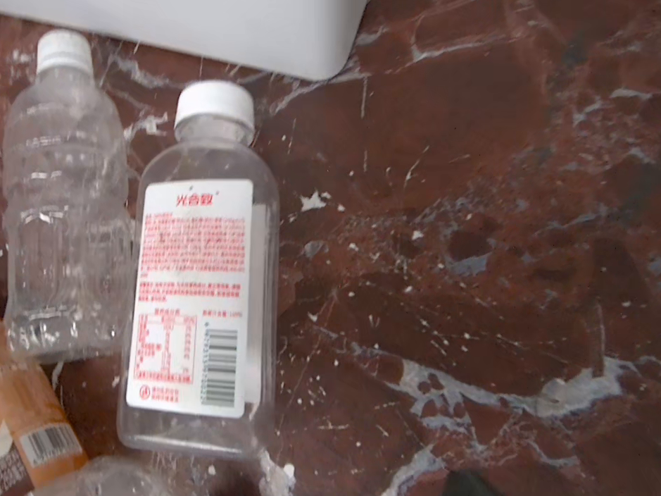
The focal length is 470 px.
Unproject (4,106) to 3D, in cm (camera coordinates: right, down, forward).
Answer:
(-21.4, -8.8, 26.9)

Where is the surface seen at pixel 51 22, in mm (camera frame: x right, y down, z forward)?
(-183, -141, 274)

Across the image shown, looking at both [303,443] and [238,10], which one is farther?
[303,443]

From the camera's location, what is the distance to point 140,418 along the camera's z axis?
7.37 inches

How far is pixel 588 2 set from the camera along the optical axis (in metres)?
0.267

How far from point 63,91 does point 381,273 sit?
17.8 cm

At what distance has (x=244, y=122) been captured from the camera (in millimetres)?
225

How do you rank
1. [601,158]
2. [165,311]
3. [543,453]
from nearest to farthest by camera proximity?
1. [165,311]
2. [543,453]
3. [601,158]

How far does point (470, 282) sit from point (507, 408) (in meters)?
0.051

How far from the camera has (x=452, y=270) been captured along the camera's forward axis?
0.243 metres

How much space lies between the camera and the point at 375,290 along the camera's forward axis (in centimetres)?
24.1

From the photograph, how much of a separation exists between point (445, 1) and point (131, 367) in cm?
23.6

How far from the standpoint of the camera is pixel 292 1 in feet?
0.631

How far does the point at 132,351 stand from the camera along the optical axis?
0.632 ft

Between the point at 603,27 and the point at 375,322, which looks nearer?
the point at 375,322

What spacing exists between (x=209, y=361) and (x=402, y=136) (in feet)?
0.470

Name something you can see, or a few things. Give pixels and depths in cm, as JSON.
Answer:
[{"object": "red-printed label", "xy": [199, 276], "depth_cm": 19.5}]

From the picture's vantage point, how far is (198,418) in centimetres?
18.5
